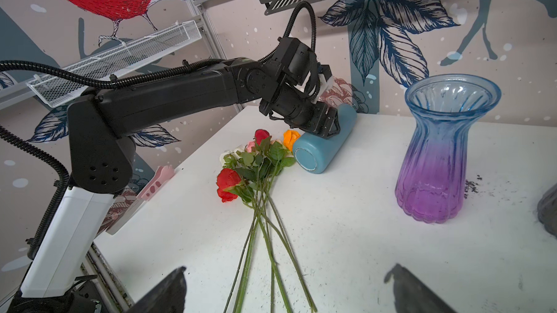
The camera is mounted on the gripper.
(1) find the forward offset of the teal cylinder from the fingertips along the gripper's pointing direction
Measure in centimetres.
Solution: Close to 38.1 centimeters.
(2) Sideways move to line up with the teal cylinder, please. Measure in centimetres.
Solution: It comes to 6.2 centimeters to the right.
